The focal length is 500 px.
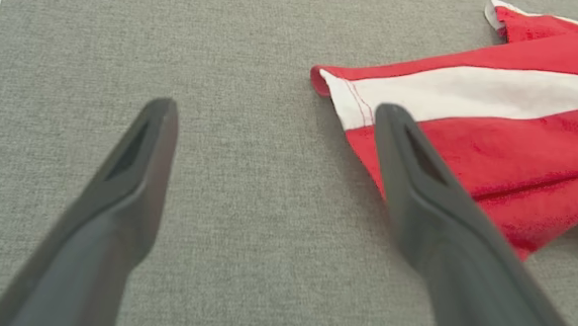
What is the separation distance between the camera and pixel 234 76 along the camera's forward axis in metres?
0.263

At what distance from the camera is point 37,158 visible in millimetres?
211

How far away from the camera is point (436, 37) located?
32.2cm

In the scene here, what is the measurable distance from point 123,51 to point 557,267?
238 mm

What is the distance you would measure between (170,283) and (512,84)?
0.630 feet

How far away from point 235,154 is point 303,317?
7.7 centimetres

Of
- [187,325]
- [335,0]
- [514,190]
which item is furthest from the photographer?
[335,0]

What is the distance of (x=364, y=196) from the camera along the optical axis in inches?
9.30

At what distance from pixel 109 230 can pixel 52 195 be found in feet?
0.478

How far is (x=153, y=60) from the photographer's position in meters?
0.257

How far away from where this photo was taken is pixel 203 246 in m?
0.207

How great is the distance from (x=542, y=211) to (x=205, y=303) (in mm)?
148

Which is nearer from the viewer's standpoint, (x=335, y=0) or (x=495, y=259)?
(x=495, y=259)

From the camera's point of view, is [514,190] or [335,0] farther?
[335,0]

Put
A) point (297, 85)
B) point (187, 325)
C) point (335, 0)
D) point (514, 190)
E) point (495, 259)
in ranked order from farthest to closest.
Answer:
point (335, 0), point (297, 85), point (514, 190), point (187, 325), point (495, 259)

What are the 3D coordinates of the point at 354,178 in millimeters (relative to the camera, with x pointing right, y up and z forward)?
(31, -7, 241)

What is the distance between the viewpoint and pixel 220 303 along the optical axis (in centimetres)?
19.8

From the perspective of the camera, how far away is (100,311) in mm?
72

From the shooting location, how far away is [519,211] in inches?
8.85

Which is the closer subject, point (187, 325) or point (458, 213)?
point (458, 213)

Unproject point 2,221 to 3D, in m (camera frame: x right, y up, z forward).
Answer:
(-0.114, -0.023, 0.193)

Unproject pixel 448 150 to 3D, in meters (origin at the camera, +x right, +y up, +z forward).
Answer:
(0.073, 0.006, 0.234)
